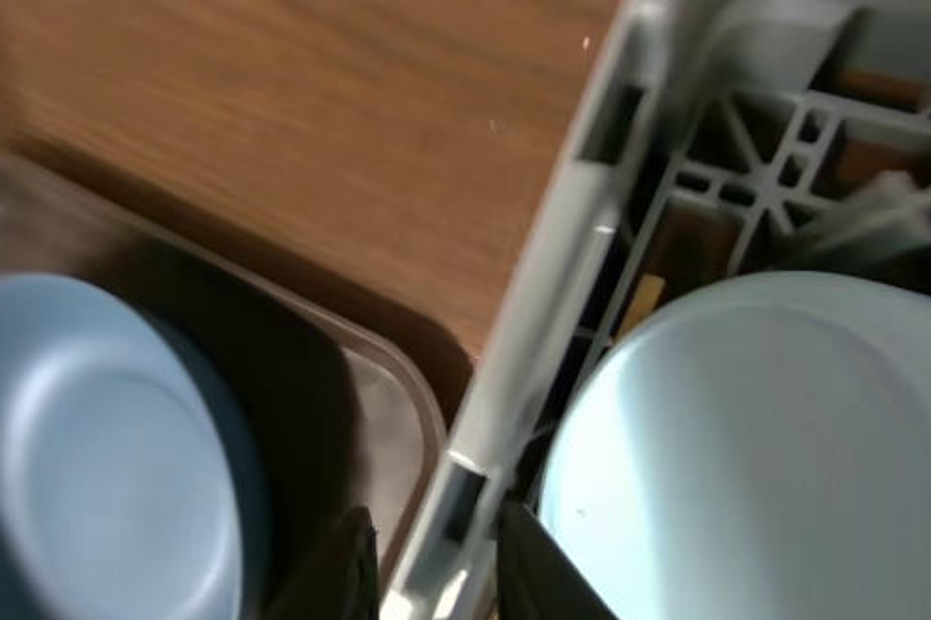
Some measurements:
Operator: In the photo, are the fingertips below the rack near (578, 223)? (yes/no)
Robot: Yes
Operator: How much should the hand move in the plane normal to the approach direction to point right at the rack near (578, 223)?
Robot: Right 3.0cm and up 4.2cm
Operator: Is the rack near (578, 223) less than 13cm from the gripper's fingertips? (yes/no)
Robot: Yes
